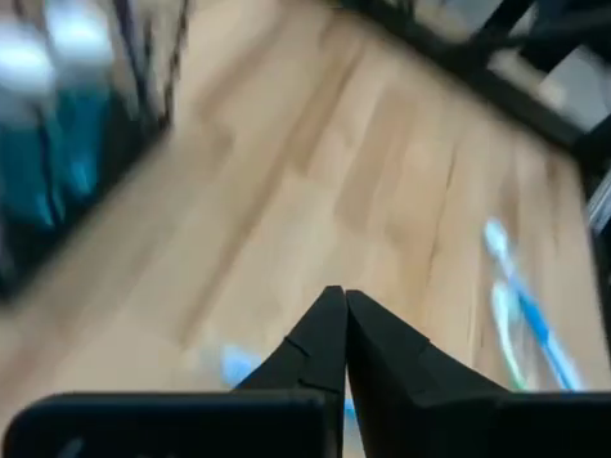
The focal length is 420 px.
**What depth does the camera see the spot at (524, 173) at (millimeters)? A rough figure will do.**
465 mm

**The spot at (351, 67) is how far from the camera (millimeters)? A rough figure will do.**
431 mm

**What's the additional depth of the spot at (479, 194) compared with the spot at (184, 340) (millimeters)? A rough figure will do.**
187 mm

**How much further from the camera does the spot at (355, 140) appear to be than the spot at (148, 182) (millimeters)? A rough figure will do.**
109 mm

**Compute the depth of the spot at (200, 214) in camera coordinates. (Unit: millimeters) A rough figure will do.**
263 mm

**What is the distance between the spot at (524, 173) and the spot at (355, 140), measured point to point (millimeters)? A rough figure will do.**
223 mm

